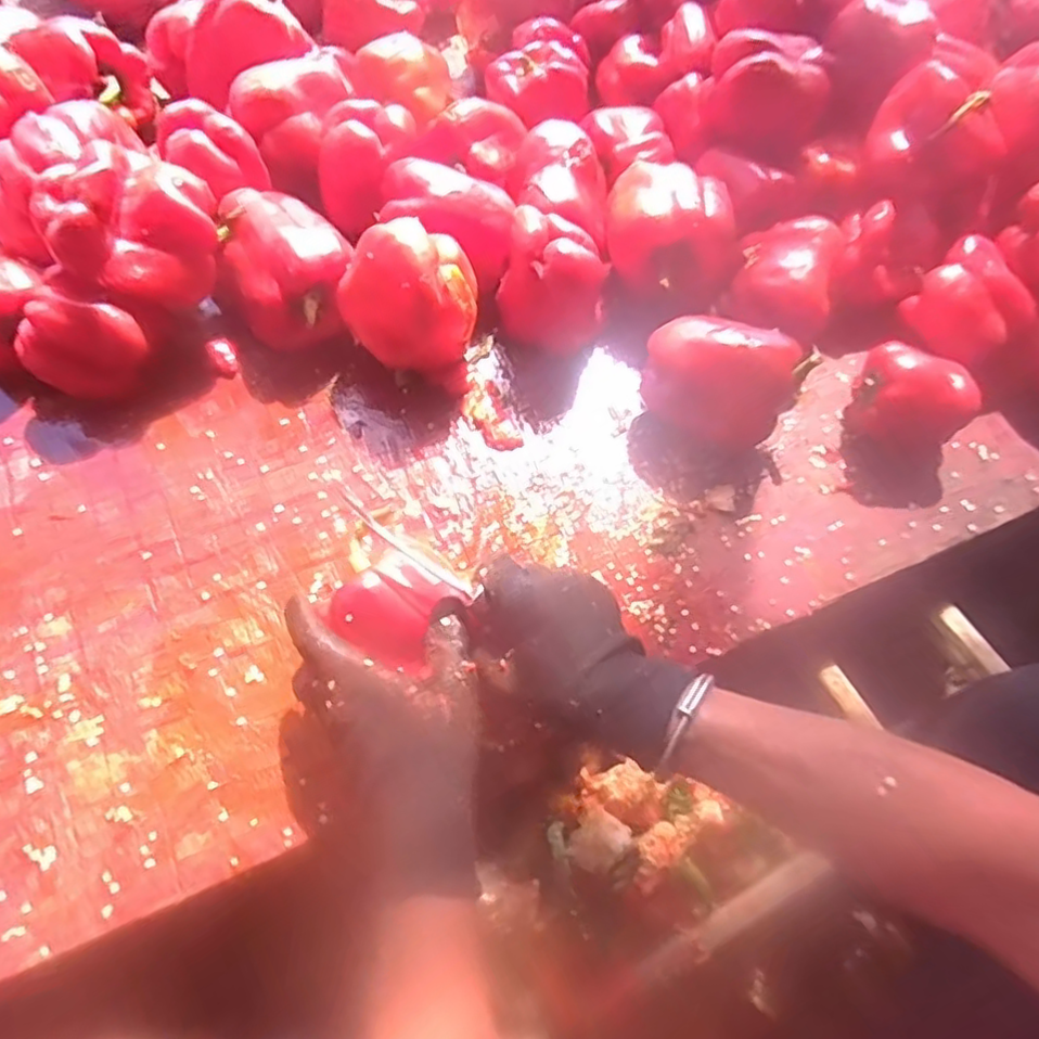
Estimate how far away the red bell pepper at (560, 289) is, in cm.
54.5
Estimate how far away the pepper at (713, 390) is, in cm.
52.0
